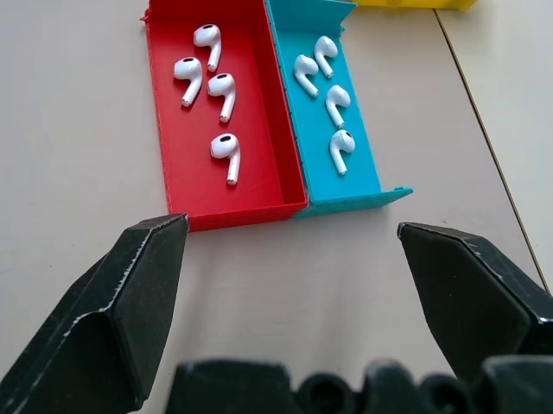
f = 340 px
Which is closer to the camera if you compare the surface at [336, 31] and the surface at [39, 260]?
Answer: the surface at [39, 260]
Assess if the surface at [341, 85] is at a larger distance from the camera than the surface at [355, 363].
Answer: yes
Camera-to-surface at [325, 214] range, in cm?
Answer: 21.4 cm
How much distance separates the camera from the surface at [145, 140], in cm?
Answer: 19.8 cm
Is distance camera to the surface at [85, 192] smaller than 10 cm?
Answer: no
how far apart the surface at [145, 140] and the surface at [341, 85]
Give it in cm.
Answer: 14.7 cm
Distance between the surface at [85, 192] and the surface at [39, 260] please
Give it in cm.
Answer: 3.9 cm
